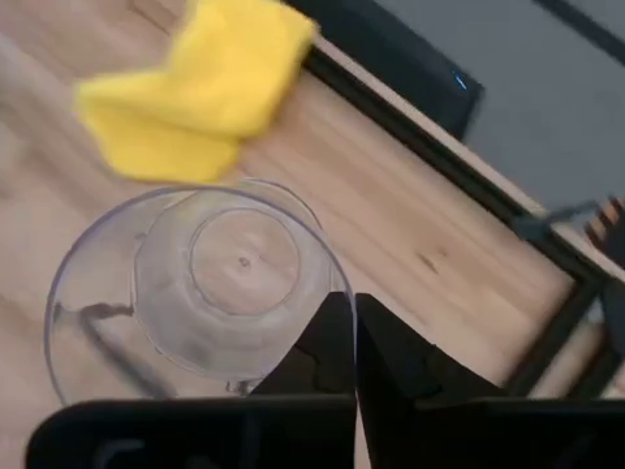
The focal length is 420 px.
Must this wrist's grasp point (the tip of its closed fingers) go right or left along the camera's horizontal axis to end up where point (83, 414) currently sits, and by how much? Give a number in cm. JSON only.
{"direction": "left", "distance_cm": 3.2}

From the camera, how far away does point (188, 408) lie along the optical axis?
0.035 m

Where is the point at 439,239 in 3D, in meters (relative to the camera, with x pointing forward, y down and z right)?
(0.442, 0.005, 0.134)

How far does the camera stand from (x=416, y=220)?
1.460ft

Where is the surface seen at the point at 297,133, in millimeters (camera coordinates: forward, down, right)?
(462, -110, -16)

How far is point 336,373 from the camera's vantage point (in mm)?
64

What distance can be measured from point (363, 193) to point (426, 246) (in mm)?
87

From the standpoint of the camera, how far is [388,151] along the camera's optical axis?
1.500ft

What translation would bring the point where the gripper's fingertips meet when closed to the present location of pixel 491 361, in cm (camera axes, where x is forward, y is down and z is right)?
(31.4, 11.0, 17.0)

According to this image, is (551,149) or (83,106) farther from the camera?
(551,149)

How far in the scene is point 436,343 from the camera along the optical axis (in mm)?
426

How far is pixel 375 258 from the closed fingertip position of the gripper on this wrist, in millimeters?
335

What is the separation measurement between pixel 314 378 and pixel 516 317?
42.7cm

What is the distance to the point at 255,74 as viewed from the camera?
1.442ft

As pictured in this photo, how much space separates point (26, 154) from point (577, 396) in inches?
25.02

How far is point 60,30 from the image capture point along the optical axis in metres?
0.492

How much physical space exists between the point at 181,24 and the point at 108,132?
0.159 m

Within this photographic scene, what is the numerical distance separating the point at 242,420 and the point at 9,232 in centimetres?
52.1

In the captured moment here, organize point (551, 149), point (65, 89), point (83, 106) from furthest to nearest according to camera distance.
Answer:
point (551, 149) → point (65, 89) → point (83, 106)

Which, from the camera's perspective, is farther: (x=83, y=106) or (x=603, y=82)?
(x=603, y=82)

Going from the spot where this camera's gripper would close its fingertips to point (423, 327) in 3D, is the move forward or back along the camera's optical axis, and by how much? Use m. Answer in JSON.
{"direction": "forward", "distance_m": 0.320}

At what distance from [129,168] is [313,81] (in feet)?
0.718

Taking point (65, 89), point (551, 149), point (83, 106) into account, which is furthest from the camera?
point (551, 149)

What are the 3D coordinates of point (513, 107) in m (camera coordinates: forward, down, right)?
(1.269, -0.387, 0.615)

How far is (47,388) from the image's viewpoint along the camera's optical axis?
42.3 centimetres

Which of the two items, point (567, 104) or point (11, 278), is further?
point (567, 104)

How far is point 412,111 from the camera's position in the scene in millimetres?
460
